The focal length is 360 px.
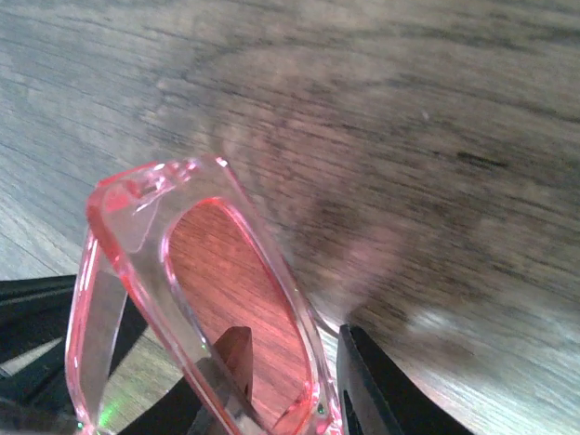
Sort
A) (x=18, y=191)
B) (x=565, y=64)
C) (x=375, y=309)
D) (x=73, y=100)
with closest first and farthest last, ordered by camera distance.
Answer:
1. (x=565, y=64)
2. (x=375, y=309)
3. (x=73, y=100)
4. (x=18, y=191)

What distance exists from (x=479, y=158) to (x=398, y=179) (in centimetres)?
1.5

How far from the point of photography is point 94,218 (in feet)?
0.206

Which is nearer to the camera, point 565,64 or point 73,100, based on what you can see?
point 565,64

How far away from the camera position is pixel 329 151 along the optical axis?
76 millimetres

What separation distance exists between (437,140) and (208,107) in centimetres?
5.2

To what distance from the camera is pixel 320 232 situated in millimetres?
86

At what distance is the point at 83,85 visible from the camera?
4.09 inches

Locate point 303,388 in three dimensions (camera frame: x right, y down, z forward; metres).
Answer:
(0.004, 0.054, 0.114)

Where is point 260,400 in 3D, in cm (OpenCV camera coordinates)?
(-1.1, 6.6, 13.1)

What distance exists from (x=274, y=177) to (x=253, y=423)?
0.179 ft

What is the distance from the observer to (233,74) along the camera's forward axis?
7.9 centimetres

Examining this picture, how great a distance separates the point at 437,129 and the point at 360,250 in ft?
0.103

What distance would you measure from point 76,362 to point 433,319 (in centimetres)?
9.7

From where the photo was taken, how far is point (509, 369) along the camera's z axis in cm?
7.8

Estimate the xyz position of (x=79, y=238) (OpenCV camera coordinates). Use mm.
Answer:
(-84, 8, 144)

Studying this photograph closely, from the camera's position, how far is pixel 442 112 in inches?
2.47

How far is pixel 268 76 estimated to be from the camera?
0.247ft

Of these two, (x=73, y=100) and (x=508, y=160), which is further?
(x=73, y=100)

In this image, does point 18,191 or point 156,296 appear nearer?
point 156,296

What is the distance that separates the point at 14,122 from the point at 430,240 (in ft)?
0.480

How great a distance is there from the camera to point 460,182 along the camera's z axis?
66 millimetres

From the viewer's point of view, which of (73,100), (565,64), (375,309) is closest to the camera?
(565,64)
